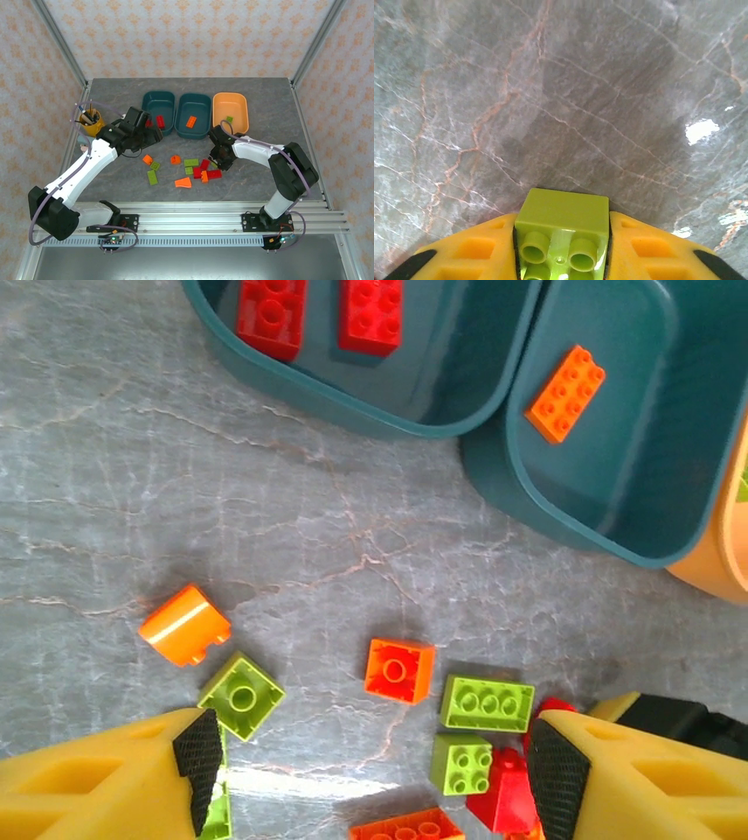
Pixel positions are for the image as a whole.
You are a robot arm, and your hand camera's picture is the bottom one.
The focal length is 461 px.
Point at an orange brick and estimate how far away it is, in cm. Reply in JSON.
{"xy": [563, 392], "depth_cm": 30.8}
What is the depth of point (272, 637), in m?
0.26
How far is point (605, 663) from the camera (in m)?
0.35
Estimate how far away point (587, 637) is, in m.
0.34
